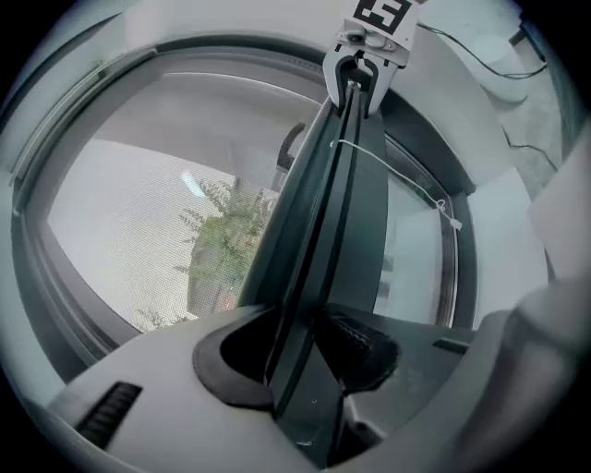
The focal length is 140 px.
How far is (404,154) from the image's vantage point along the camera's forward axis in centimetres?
38.8

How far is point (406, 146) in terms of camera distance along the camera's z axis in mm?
365

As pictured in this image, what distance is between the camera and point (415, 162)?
0.396 m

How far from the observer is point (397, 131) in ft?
1.088

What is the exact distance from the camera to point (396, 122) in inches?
12.15

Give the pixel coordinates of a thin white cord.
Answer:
(396, 170)
